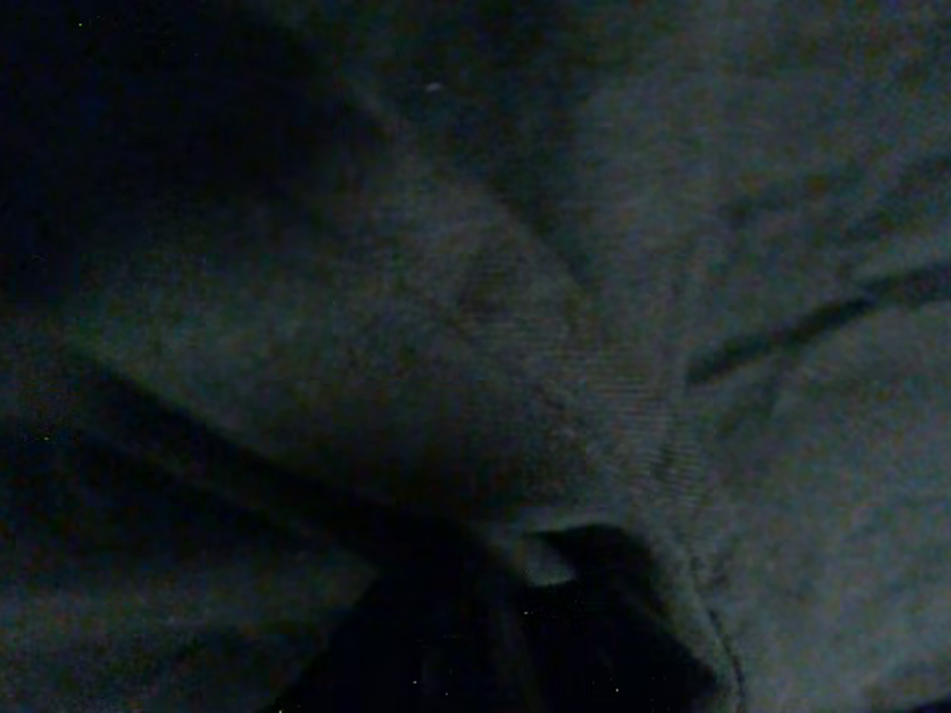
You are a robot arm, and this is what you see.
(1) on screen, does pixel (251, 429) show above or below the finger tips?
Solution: above
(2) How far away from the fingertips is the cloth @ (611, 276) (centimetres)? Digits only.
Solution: 5.1
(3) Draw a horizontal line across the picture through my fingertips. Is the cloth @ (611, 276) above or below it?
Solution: above
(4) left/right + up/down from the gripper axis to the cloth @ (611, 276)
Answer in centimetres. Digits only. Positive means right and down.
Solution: 2.1, -4.5
